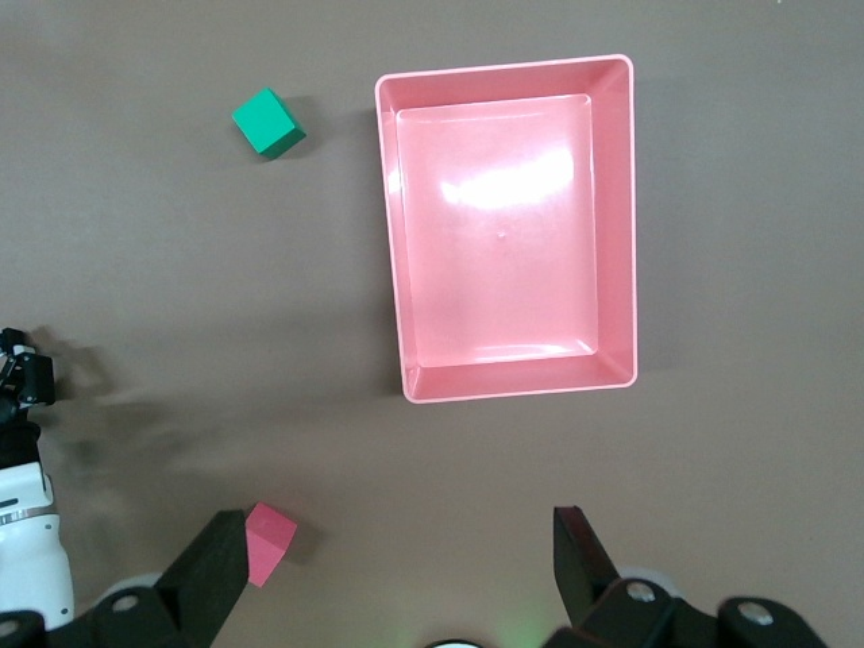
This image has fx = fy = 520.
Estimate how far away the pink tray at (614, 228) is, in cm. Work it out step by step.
Real size ≈ 32.2 cm
Opposite edges: (502, 65), (530, 393)
Size in pixels = sqrt((530 - 502)^2 + (393 - 65)^2) = 329 px
Distance = focal length * real size / size in pixels = 520 * 32.2 / 329 = 50.9 cm
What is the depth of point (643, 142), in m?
0.581
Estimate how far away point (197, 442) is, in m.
0.656
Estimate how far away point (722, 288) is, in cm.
61.0
